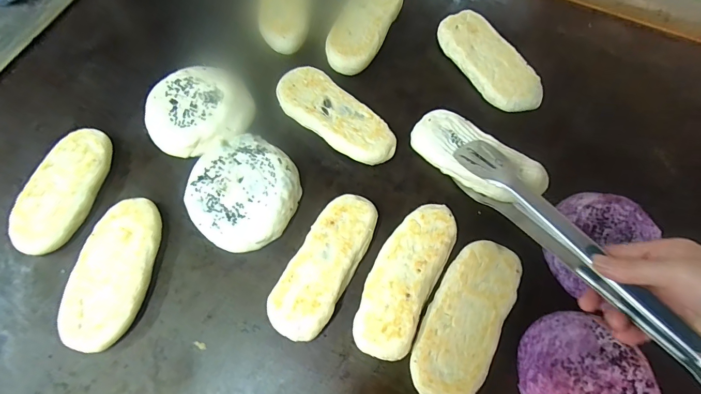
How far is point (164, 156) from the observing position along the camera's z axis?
443 mm

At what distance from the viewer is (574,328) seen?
1.148 ft

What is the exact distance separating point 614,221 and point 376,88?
0.293 m

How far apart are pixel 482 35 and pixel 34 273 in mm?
562

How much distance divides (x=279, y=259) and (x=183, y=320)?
108 millimetres

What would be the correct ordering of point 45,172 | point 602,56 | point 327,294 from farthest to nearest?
1. point 602,56
2. point 45,172
3. point 327,294

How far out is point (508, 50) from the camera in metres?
0.459

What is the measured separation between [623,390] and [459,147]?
26.5 centimetres

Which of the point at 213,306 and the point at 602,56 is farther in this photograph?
the point at 602,56

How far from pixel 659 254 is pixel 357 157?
27.9 cm

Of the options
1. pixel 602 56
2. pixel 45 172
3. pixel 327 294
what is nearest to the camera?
pixel 327 294

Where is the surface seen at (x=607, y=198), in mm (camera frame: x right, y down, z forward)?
(264, 1, 397)

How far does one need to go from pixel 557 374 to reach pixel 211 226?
34.5 centimetres

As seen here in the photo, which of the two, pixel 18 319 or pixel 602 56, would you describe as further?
pixel 602 56

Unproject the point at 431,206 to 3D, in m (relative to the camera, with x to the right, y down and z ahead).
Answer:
(0.083, 0.010, 0.393)

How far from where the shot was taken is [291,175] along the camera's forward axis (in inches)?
15.97

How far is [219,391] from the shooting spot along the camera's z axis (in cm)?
35.1

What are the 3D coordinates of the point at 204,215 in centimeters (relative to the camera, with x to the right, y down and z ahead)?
(-14.7, 1.9, 38.8)

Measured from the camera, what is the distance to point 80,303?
14.25 inches

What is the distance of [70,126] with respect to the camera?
45.1cm

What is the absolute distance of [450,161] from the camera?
41.2 cm

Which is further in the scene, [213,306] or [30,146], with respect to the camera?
[30,146]

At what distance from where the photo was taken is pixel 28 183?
0.407 meters
